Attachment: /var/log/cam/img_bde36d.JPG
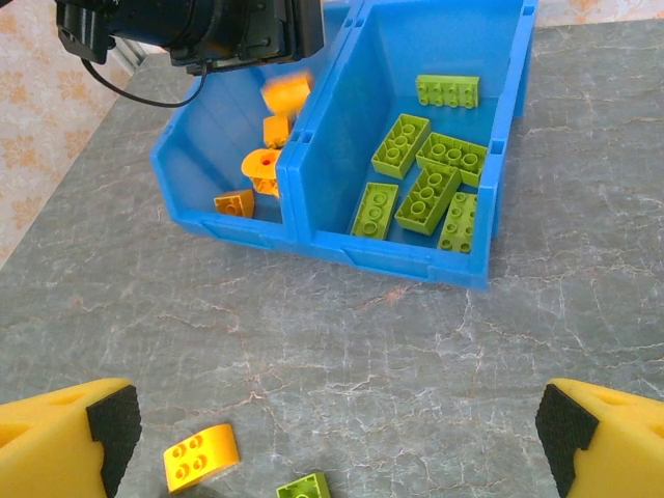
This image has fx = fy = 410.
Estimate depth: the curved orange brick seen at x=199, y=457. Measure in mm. 322
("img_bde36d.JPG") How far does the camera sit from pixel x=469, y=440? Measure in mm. 287
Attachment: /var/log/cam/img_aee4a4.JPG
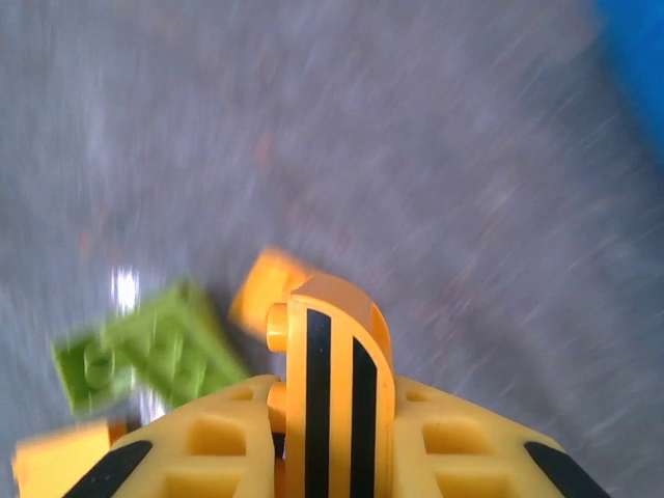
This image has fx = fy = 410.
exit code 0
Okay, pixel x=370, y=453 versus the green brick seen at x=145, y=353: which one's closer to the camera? pixel x=370, y=453
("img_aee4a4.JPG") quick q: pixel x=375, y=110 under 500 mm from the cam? yes
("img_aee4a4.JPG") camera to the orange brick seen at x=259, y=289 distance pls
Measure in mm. 181
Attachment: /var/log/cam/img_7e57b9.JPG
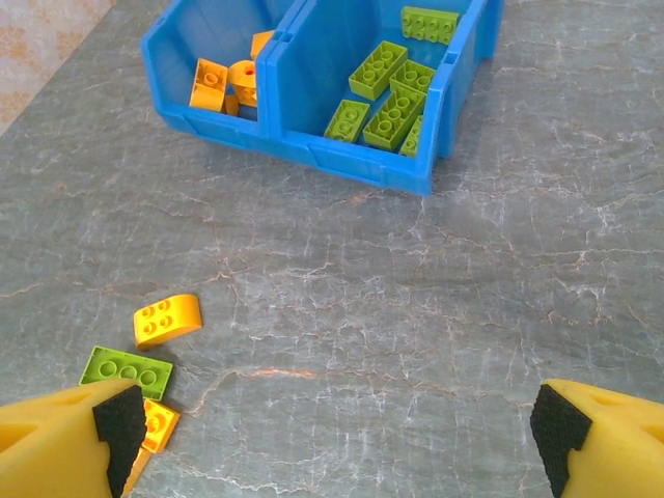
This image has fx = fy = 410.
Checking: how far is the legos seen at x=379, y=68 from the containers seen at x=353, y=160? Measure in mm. 134
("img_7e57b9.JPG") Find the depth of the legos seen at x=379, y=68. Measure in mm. 424
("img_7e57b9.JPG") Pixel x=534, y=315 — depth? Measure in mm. 311
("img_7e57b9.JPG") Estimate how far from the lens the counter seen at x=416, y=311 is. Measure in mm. 333
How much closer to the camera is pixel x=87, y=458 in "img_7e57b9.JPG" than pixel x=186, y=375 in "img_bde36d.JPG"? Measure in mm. 310
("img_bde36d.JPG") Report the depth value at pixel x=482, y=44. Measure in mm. 370
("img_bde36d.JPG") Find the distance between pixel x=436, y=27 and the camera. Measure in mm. 371
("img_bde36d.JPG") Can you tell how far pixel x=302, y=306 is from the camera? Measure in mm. 379
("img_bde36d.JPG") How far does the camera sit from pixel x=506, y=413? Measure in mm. 288
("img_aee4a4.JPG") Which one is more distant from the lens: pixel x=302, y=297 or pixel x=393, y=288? pixel x=393, y=288
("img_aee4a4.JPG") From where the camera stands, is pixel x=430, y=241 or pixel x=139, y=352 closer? pixel x=139, y=352
